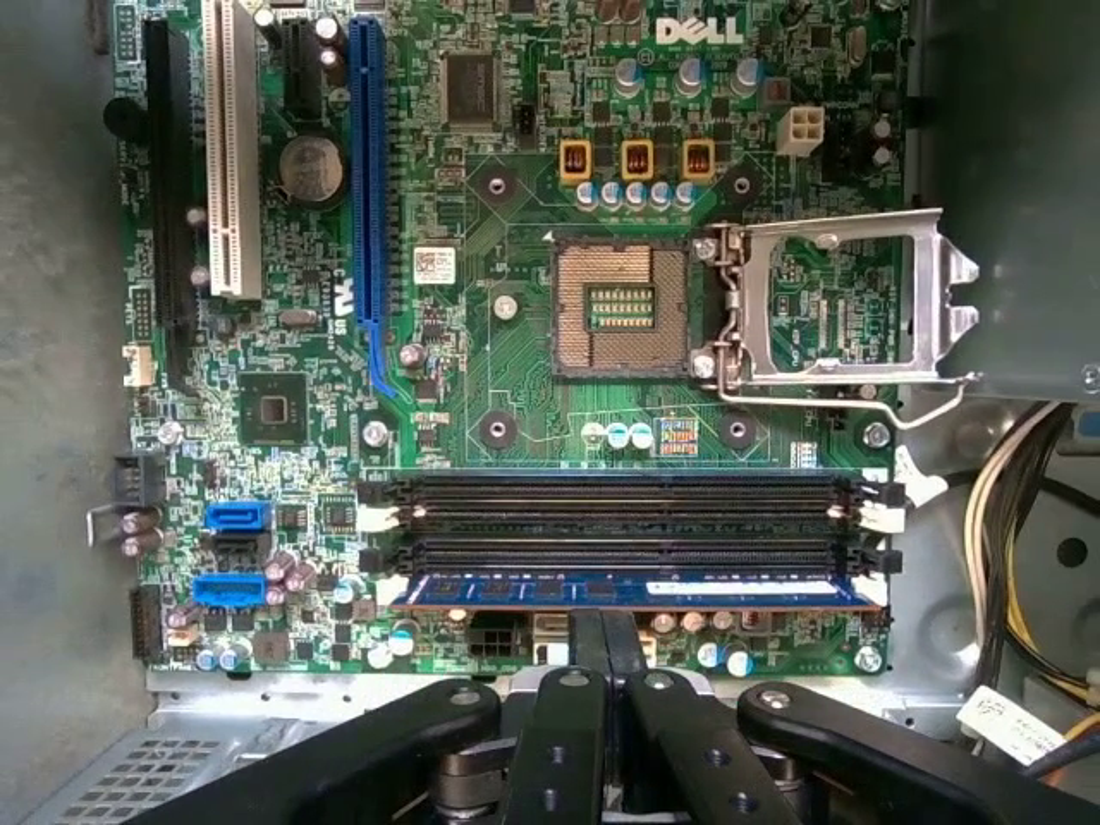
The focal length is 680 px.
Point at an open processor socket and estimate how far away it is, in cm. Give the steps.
Pixel: (623, 310)
Edge pixels: (620, 243), (620, 375)
Size in the image = 375 − 243 = 132 px
Real size ≈ 4.0 cm
Distance from the camera = focal length × real size / size in the image = 680 × 4.0 / 132 = 20.6 cm
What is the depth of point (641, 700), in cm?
10.8
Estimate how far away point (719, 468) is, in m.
0.213
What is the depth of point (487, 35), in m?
0.205
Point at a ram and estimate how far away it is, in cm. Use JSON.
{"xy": [722, 590], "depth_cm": 19.4}
